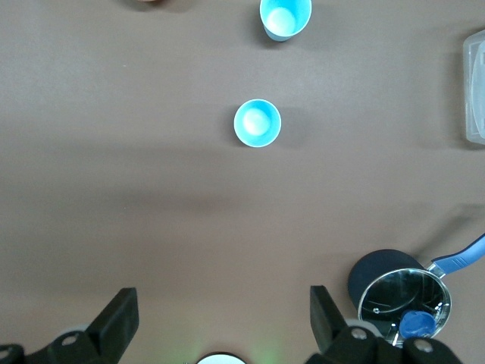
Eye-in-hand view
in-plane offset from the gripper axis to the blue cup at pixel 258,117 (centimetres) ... right: 4.1, up: 13.5
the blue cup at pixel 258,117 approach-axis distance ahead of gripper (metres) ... 0.393
